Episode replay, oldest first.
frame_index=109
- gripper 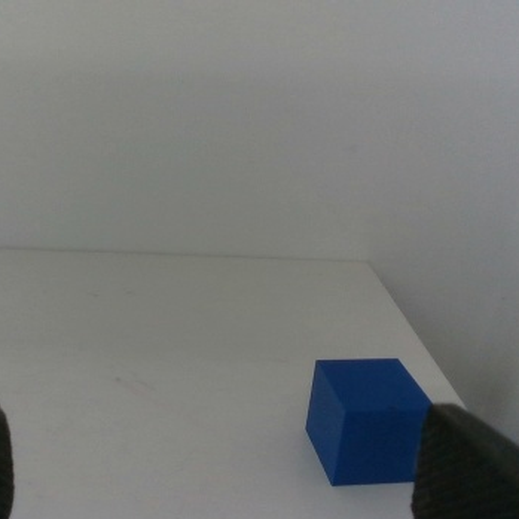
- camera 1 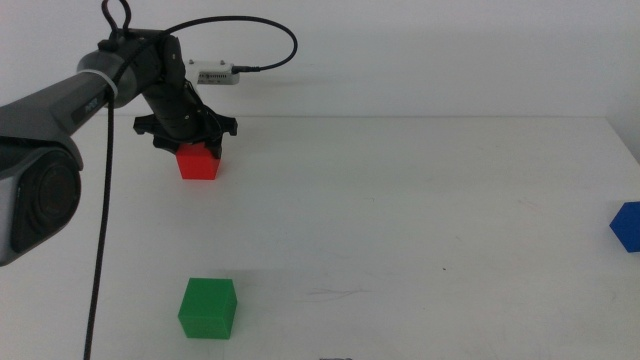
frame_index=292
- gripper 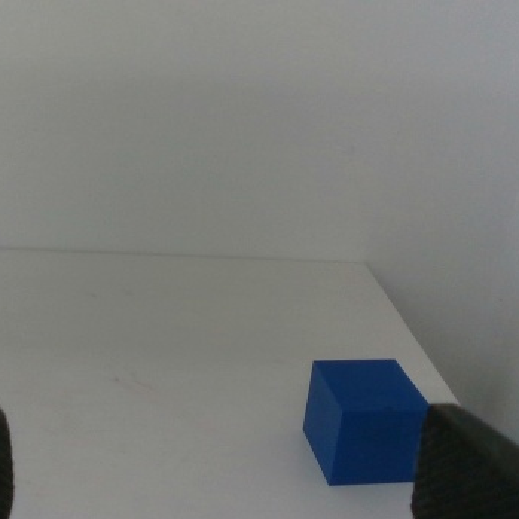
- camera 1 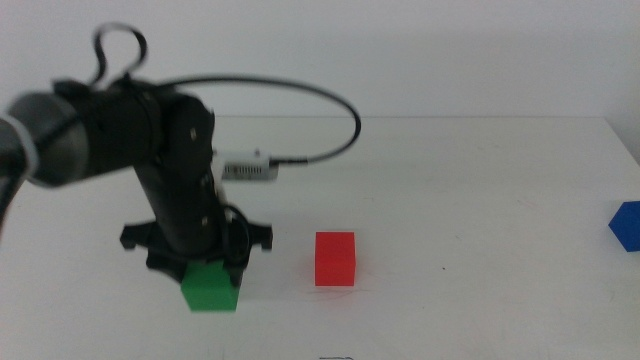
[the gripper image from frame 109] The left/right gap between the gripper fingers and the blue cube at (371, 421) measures 91 mm right.
